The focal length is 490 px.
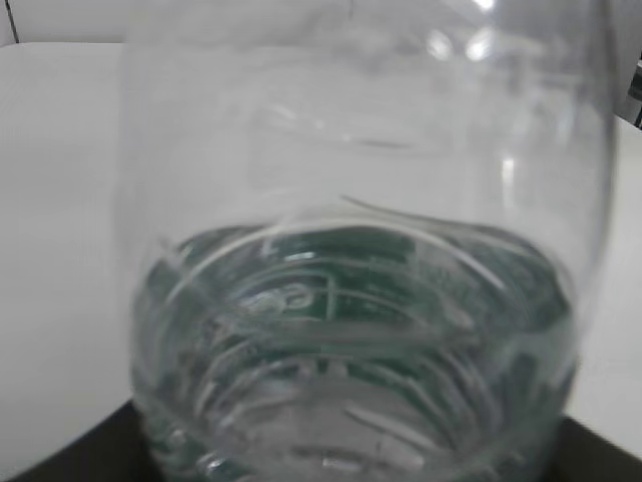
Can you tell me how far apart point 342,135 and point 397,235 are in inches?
5.12

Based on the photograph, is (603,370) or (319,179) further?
(319,179)

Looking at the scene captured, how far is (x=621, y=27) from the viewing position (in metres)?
0.65

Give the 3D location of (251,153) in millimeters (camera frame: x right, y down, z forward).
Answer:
(-48, -49, 342)

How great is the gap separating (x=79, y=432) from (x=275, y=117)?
26.9 centimetres

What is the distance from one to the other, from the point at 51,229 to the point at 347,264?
0.519ft

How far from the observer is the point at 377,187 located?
31.3 centimetres

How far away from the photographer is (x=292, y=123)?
0.38 meters

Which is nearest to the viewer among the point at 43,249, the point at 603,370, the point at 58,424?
the point at 58,424

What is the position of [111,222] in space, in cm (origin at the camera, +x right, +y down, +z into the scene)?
(-11.4, -0.1, 27.2)

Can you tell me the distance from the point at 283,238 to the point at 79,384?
0.375ft

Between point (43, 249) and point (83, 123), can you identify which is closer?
point (43, 249)

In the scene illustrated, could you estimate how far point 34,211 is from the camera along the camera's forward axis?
0.28 m

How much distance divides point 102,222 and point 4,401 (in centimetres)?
11.5

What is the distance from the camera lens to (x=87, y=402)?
176mm

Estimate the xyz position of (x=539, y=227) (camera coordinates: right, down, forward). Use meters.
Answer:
(0.126, 0.002, 0.286)

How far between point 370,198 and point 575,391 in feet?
0.50

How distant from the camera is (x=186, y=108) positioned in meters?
0.39

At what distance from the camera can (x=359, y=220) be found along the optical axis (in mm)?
279

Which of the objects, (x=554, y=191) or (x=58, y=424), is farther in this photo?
(x=554, y=191)

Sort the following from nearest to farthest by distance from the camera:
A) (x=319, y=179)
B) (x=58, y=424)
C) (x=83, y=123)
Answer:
1. (x=58, y=424)
2. (x=319, y=179)
3. (x=83, y=123)

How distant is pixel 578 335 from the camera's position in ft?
0.71

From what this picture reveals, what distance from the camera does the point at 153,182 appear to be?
1.005 feet
